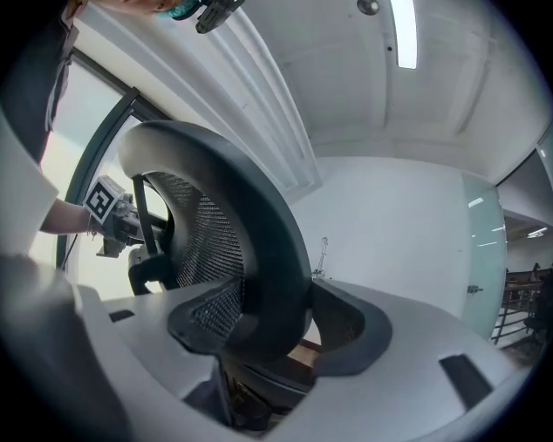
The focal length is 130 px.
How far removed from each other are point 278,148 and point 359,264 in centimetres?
147.9

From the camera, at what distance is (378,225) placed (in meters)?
1.244

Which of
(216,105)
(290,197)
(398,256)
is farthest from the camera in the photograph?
(290,197)

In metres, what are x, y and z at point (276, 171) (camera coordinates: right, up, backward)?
(-0.006, 0.639, -1.623)

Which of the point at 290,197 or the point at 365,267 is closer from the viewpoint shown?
the point at 365,267

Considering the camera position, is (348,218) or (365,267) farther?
(348,218)

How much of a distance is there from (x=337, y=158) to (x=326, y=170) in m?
0.264

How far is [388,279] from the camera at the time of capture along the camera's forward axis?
41.02 inches

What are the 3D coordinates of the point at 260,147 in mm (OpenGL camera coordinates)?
(-174, 782, -1287)

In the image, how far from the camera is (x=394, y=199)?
121.6 centimetres

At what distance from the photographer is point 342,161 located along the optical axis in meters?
1.656

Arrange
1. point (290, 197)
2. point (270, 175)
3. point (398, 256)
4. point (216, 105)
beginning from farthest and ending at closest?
1. point (290, 197)
2. point (270, 175)
3. point (398, 256)
4. point (216, 105)

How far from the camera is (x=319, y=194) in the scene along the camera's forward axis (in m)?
1.678

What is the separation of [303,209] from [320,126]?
1.668 meters

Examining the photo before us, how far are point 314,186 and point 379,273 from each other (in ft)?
4.359

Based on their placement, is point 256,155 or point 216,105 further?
point 256,155

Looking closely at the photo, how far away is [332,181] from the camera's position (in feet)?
5.384

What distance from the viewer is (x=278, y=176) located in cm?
171.5

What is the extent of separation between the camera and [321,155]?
1865 mm

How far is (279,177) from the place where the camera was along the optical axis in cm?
172.7

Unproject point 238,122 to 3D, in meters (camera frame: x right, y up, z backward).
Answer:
(-0.348, 0.895, -1.001)

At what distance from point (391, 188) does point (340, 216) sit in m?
0.733

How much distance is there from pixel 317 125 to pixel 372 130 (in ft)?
3.135
